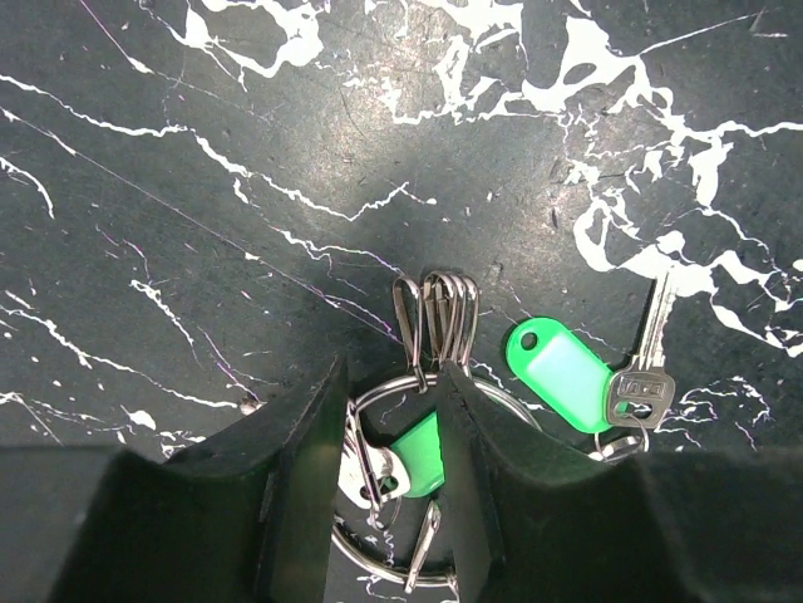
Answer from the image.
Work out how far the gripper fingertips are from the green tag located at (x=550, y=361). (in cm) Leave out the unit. 5.4
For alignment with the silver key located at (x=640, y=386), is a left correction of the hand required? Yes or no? no
